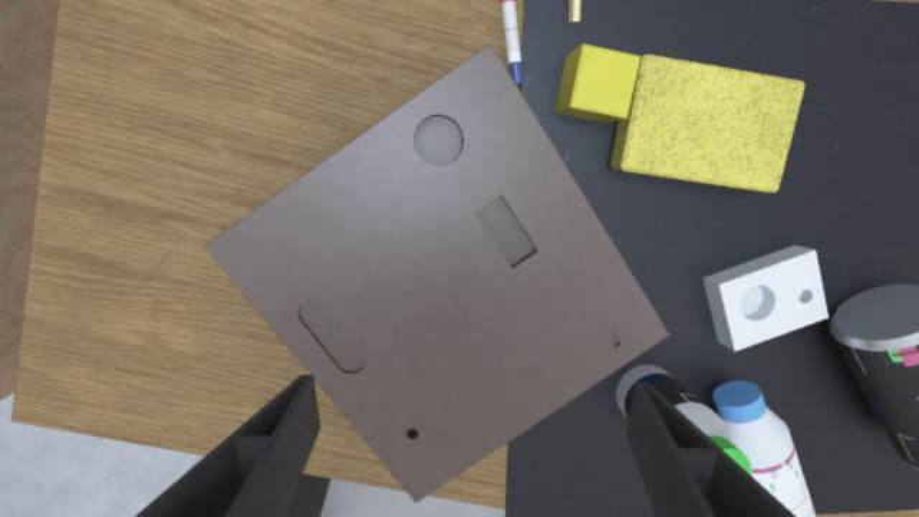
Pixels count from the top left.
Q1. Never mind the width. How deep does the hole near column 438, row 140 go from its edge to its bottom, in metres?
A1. 0.01

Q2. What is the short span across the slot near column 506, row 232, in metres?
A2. 0.02

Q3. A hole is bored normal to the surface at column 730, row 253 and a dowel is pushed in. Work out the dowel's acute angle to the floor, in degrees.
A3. 90

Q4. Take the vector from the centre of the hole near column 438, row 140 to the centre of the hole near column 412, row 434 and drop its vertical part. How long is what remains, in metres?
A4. 0.17

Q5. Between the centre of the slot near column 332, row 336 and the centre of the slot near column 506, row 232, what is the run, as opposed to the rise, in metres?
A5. 0.12

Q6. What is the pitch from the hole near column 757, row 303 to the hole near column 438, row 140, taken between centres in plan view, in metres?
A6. 0.24

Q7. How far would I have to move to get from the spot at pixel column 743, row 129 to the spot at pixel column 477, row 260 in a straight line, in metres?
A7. 0.18

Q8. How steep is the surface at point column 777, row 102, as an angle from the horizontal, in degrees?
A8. 0

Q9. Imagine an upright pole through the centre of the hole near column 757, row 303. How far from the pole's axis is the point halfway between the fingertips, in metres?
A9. 0.22

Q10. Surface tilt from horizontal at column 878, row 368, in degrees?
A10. 66

